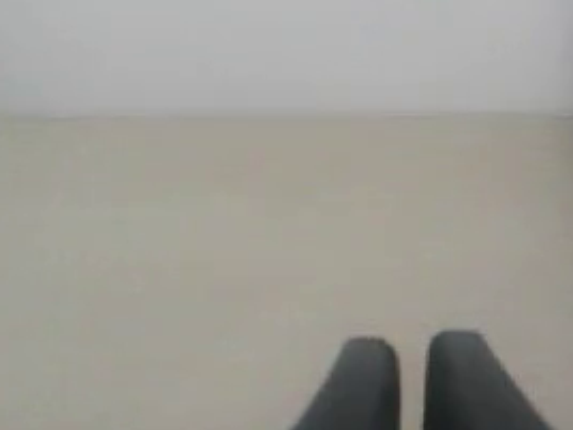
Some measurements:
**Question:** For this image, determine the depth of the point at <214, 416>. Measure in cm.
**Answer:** I'd say 46.3 cm.

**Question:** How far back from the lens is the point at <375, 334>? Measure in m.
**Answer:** Its depth is about 0.501 m.

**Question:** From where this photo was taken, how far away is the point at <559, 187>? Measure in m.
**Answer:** About 0.607 m.

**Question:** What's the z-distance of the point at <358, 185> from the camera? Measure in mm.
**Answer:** Somewhere near 619 mm.

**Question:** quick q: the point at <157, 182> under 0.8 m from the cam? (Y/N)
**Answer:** Y

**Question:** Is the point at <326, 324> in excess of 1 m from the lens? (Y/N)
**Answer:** N

